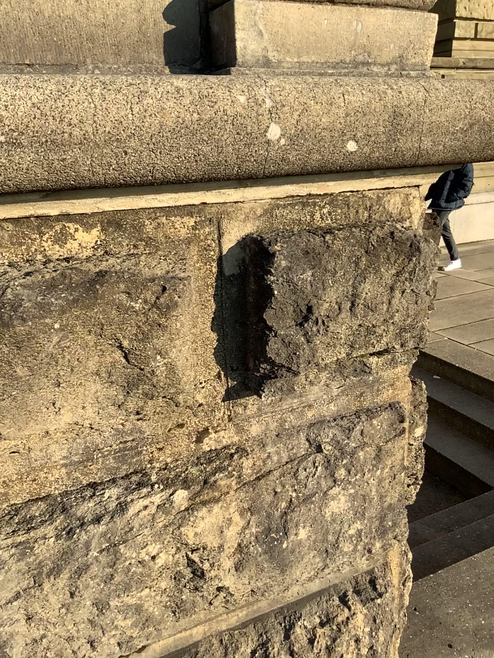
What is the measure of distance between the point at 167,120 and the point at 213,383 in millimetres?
506

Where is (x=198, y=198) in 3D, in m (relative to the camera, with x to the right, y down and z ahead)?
(-0.08, -0.21, 0.92)

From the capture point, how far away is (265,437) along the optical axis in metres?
1.12

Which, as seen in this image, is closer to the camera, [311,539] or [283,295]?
[283,295]

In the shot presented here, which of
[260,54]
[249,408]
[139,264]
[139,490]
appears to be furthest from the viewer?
[249,408]

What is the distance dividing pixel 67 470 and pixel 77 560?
0.51 feet

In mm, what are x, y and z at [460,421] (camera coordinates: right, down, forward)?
(1525, 709, 3881)

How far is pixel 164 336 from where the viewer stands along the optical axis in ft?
2.81

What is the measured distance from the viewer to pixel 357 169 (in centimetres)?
98

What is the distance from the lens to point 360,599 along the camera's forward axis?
51.7 inches

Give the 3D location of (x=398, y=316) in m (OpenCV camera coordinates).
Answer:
(0.30, -0.01, 1.08)

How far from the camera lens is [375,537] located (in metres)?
1.27

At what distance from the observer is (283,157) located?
839 millimetres

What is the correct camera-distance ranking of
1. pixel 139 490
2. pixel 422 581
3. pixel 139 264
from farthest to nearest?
pixel 422 581
pixel 139 490
pixel 139 264

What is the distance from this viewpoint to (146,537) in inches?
38.4

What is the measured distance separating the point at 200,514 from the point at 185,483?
2.5 inches

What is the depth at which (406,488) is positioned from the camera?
1.43 m

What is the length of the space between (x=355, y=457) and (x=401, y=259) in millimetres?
451

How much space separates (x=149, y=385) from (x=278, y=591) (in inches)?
23.3

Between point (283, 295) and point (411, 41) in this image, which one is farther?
point (411, 41)

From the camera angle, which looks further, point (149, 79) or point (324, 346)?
point (324, 346)

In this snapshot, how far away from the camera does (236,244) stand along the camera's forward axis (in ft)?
3.22

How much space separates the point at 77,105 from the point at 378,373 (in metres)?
0.80
